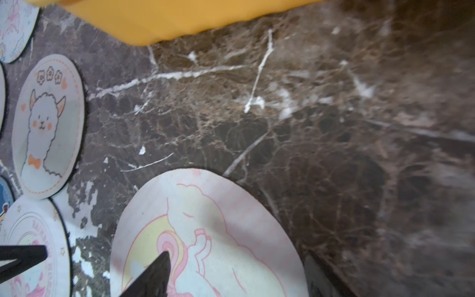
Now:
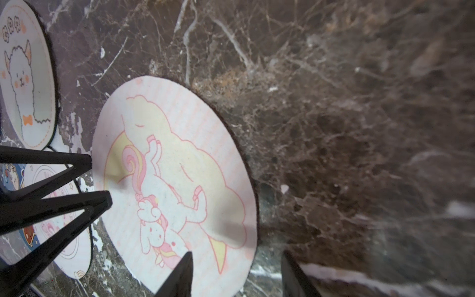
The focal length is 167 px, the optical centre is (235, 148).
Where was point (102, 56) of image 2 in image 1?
[140, 153]
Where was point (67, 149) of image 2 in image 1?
[70, 211]
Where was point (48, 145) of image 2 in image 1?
[49, 197]
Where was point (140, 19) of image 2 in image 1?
[190, 147]
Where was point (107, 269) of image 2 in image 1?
out of view
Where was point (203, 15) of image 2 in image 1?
[253, 180]
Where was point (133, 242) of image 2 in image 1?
out of view
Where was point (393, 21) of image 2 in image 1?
[416, 279]
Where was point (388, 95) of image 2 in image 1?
out of view
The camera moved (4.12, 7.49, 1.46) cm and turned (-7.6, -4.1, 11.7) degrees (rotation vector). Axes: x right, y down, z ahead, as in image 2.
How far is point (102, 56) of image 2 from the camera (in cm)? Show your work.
Match in image 1: (140, 153)
Lens distortion: small, but non-square pixels can throw off triangulation
Depth by eye ≈ 14.5 cm
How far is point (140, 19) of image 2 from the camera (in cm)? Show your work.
Match in image 1: (190, 147)
Lens distortion: small, but non-square pixels can throw off triangulation
Depth by eye ≈ 12.0 cm
